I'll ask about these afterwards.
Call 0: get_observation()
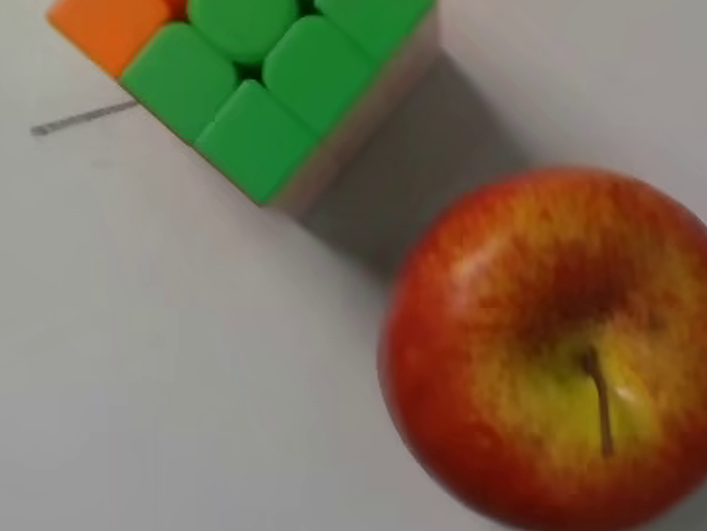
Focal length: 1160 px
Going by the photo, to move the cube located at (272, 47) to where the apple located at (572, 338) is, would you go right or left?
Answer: right
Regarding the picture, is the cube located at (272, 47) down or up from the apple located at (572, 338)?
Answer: up
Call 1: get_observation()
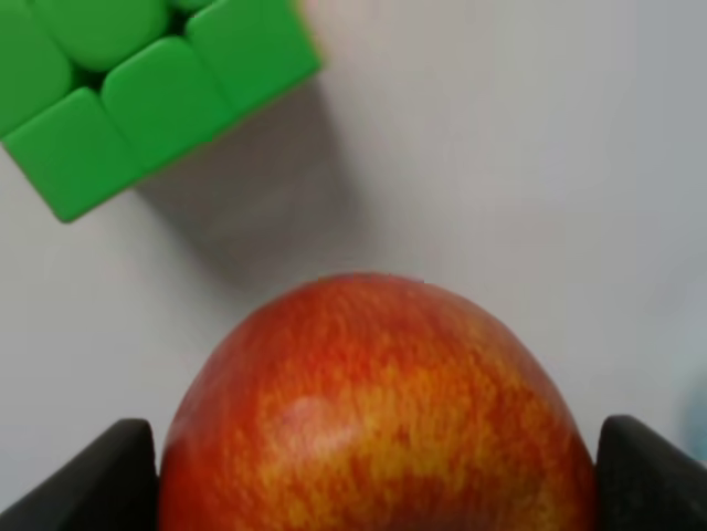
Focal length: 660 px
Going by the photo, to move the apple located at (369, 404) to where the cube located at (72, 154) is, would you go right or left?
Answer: left
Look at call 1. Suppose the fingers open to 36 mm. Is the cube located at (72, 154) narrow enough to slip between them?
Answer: yep
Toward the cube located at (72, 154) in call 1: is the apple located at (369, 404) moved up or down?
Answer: up
